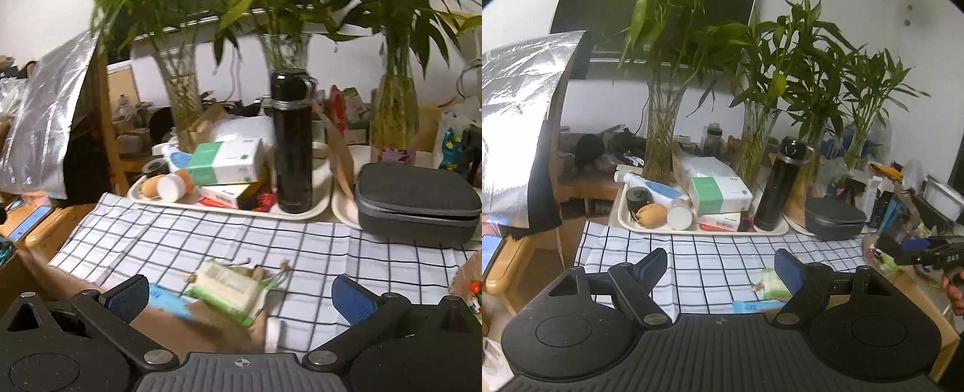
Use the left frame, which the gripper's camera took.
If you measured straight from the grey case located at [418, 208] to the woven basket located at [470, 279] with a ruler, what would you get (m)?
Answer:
0.134m.
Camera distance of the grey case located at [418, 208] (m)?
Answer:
0.331m.
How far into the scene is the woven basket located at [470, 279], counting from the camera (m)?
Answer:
0.281m.
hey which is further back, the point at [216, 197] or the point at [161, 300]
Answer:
The point at [216, 197].
